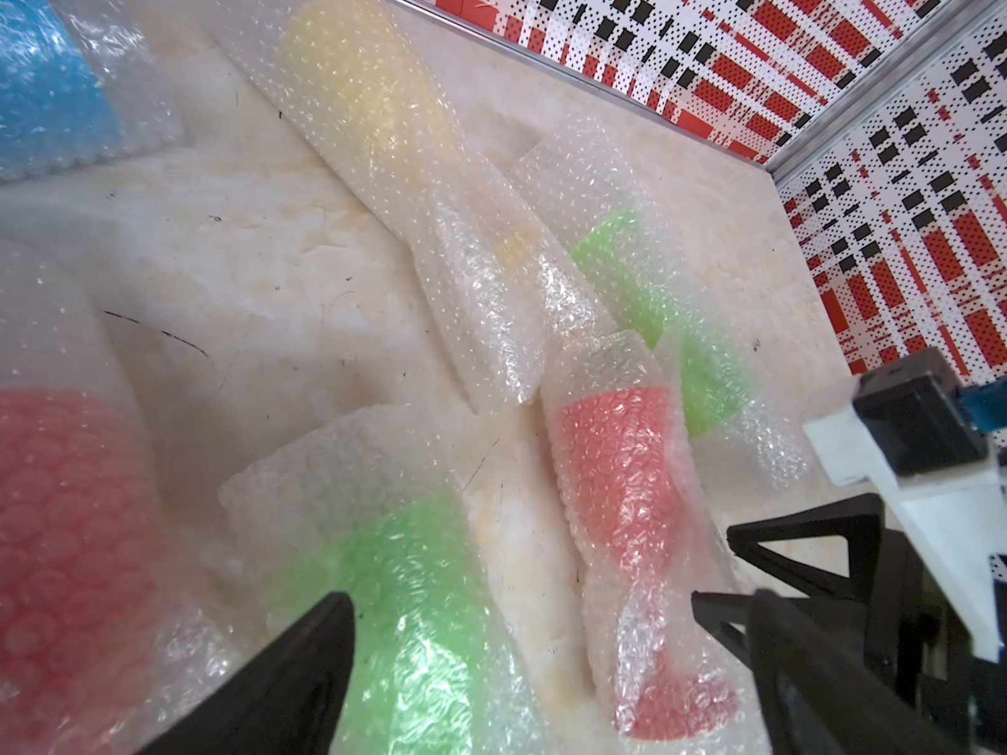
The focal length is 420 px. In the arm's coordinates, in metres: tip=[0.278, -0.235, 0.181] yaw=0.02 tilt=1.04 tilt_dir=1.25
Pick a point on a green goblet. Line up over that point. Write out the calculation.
Green goblet: pixel (395, 575)
Where the gripper would land: (433, 611)
Error right in the picture ≈ -0.017 m
Error up in the picture ≈ 0.011 m
Picture right, in the arm's axes = (cos(yaw), sin(yaw)) = (cos(0.02), sin(0.02)) = (1.000, 0.020)
Picture up, in the arm's axes = (-sin(yaw), cos(yaw)) = (-0.020, 1.000)
Move = error right * picture right + error up * picture up = -0.017 * (1.000, 0.020) + 0.011 * (-0.020, 1.000) = (-0.017, 0.011) m
New position = tip + move = (0.278, -0.235) + (-0.017, 0.011) = (0.261, -0.224) m
Length of the move = sqrt((-0.017)^2 + 0.011^2) = 0.02025 m
Lined up before the move (within 0.02 m)? 0.02025 >= 0.02, so no
